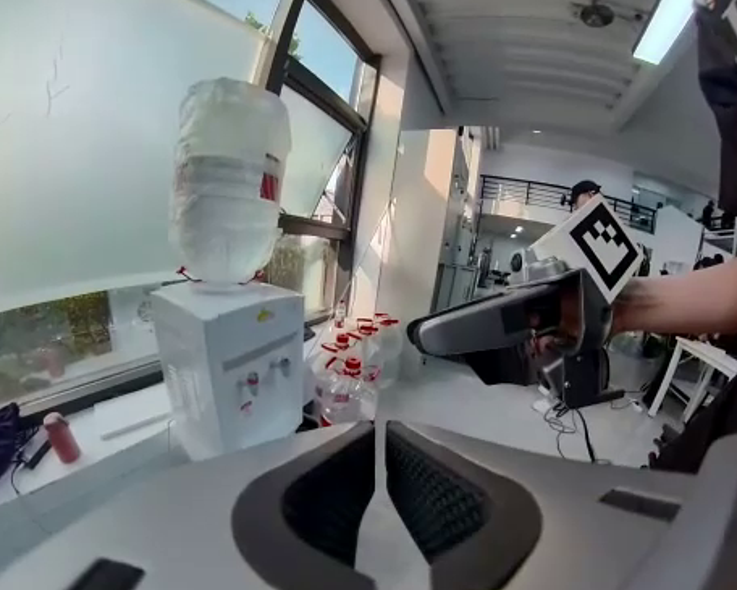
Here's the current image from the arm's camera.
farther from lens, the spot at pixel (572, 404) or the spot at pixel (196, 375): the spot at pixel (196, 375)
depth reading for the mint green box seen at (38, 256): not visible
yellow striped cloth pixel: yellow striped cloth not visible
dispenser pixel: (235, 367)
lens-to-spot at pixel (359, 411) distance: 105.8 cm
